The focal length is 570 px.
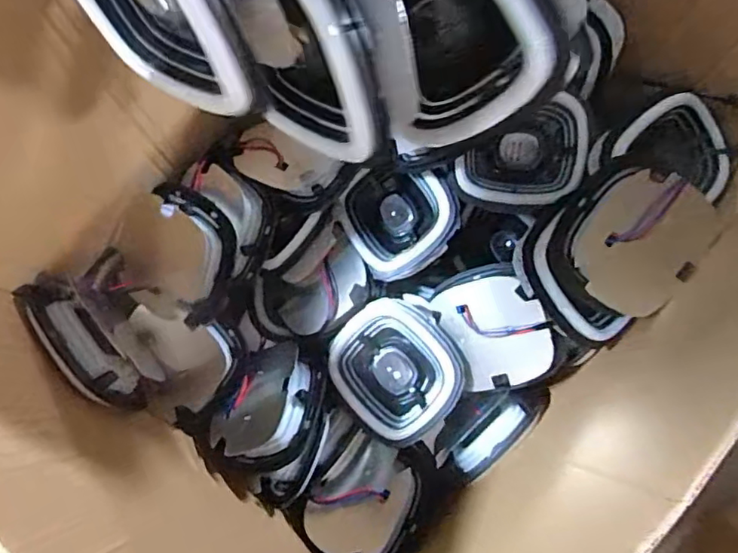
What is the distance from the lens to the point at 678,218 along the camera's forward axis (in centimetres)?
52.6

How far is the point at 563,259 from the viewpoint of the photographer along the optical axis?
1.755 feet

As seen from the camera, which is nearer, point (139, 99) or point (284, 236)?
point (139, 99)

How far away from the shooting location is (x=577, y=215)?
522mm

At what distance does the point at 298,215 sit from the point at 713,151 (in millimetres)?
417

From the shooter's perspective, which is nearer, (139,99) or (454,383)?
(139,99)

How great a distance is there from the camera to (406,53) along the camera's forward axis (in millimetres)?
276

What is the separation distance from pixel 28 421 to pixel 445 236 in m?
0.407

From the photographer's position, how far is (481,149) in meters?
0.598

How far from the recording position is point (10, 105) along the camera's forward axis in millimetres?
396

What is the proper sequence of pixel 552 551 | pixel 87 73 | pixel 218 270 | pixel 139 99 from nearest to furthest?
1. pixel 552 551
2. pixel 87 73
3. pixel 139 99
4. pixel 218 270

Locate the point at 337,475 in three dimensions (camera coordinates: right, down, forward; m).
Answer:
(-0.034, 0.216, 0.626)

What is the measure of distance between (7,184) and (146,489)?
10.27 inches

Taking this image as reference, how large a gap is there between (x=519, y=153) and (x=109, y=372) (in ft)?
1.477

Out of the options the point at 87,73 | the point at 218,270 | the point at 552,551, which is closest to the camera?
the point at 552,551

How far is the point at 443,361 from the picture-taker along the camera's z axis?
0.588 metres

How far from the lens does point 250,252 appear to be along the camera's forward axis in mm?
591

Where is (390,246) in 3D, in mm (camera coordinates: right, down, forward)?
(23, -33, 632)

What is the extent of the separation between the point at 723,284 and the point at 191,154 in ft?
1.705

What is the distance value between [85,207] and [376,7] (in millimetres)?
395

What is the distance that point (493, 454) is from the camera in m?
0.594

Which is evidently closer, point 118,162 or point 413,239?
point 118,162

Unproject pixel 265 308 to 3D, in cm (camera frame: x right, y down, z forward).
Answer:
(-12.2, 3.8, 68.2)
